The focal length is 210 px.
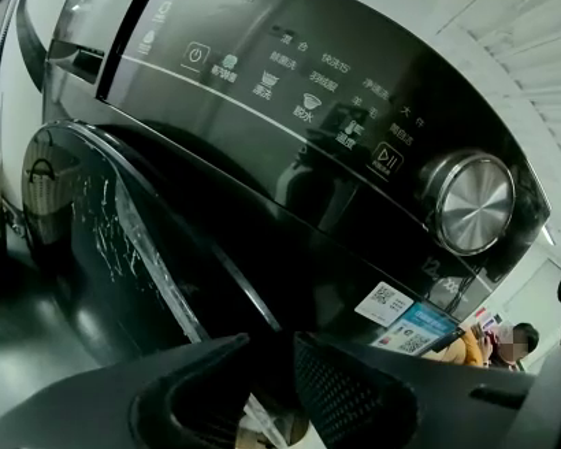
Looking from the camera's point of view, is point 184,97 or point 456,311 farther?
point 456,311

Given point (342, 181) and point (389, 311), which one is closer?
point (342, 181)

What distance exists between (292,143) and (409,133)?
0.227 feet

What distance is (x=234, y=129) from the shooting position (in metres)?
0.120

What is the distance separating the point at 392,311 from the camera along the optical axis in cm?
15.0

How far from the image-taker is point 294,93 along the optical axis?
107 millimetres

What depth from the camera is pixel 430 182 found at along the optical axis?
4.37 inches

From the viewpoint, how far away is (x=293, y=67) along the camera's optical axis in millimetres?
102

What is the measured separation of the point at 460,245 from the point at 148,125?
22.8 centimetres

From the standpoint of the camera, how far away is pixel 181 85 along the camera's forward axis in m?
0.115

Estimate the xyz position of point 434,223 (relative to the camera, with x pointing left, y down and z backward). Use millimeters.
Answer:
(-93, -1, -110)

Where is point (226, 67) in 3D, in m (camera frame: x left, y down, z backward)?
(0.032, -0.096, -0.107)

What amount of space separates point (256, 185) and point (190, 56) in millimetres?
98

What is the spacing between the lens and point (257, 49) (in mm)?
101

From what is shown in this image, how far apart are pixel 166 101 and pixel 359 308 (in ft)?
0.691

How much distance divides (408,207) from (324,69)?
0.314 ft

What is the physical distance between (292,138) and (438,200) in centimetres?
9.2

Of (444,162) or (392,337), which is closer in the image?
(444,162)

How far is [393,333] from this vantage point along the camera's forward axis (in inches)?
6.29

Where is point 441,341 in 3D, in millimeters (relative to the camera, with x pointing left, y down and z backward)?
(-162, 115, -161)

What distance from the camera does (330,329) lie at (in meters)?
0.165
